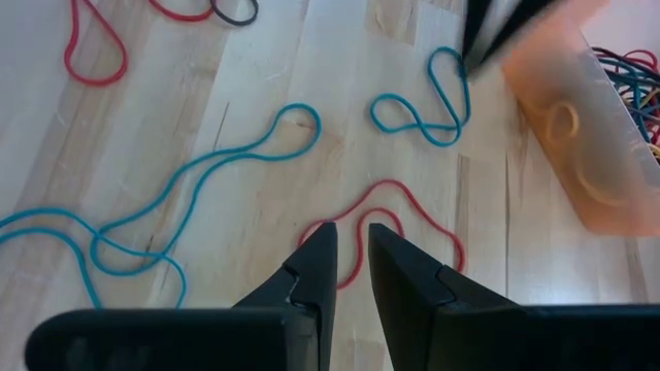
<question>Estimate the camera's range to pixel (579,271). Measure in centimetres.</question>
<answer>25.5 centimetres.</answer>
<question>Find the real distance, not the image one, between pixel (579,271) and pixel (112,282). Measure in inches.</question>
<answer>12.3 inches.</answer>
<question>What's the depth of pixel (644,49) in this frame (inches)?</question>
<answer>13.9 inches.</answer>
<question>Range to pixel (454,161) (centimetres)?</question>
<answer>24.6 centimetres.</answer>
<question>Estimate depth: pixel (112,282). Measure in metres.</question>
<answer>0.167 metres.</answer>
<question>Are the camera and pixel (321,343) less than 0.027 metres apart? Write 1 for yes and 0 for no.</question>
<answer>0</answer>
